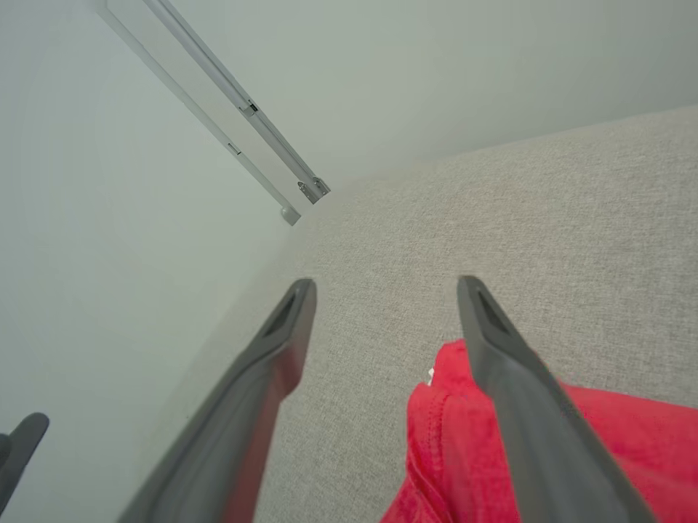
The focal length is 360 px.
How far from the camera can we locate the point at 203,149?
33.12 inches

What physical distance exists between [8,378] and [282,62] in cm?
73.9

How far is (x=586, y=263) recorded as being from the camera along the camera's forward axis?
0.671 feet

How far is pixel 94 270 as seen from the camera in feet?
2.109

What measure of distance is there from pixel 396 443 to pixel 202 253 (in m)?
0.688

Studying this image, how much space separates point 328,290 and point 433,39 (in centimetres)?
47.3

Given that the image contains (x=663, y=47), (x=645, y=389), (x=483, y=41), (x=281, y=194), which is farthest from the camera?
(x=281, y=194)

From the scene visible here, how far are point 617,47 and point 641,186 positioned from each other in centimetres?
37.7

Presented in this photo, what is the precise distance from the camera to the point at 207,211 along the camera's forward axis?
82.0cm

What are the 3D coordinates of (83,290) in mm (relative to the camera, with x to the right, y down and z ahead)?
(-452, 49, 626)

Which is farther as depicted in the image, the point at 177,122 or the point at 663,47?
the point at 177,122

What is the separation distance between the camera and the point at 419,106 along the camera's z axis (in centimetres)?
68.3

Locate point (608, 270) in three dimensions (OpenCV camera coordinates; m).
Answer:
(0.150, 0.005, 0.193)

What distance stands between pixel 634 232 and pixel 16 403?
787 mm

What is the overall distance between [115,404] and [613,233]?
75.1cm

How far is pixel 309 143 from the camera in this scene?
92.9 centimetres

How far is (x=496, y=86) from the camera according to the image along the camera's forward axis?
57.7 cm

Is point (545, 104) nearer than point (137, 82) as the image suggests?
Yes

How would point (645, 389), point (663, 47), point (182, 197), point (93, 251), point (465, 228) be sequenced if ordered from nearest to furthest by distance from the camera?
point (645, 389), point (465, 228), point (663, 47), point (93, 251), point (182, 197)

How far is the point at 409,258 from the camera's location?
1.040ft

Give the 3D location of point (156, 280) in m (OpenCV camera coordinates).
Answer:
(-0.373, 0.037, 0.714)

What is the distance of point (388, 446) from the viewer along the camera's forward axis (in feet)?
0.701

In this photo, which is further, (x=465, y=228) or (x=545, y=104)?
(x=545, y=104)
